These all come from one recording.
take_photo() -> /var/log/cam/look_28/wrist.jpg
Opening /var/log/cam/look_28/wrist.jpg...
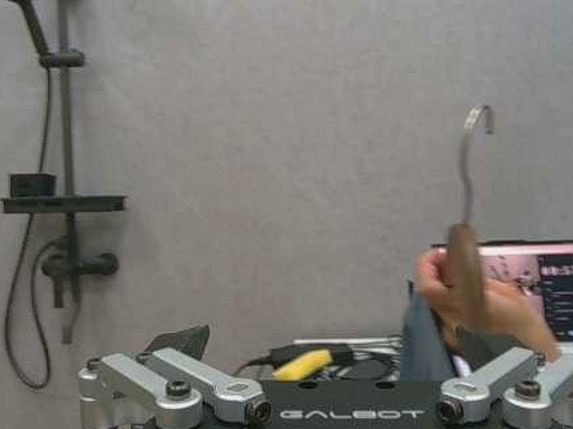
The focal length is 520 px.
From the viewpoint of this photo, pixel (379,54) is 4.4 feet away.
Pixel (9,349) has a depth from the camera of 4.8 feet.
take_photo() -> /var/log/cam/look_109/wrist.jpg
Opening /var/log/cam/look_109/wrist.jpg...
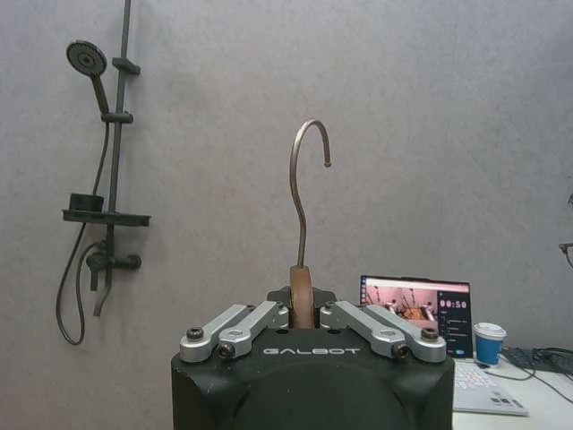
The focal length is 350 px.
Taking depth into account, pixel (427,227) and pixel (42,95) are 5.1 feet apart.
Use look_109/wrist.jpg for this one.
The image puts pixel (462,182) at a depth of 4.1 feet.
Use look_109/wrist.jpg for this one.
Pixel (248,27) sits 4.2 feet from the camera.
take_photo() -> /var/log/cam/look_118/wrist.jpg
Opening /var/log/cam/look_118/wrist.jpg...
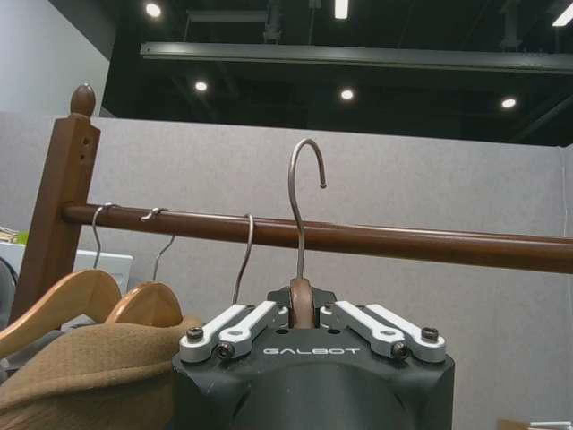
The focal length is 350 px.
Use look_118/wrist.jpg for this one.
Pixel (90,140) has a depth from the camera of 1.3 feet.
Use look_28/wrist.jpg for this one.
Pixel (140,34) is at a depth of 4.5 feet.
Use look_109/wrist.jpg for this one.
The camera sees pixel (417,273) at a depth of 4.1 feet.
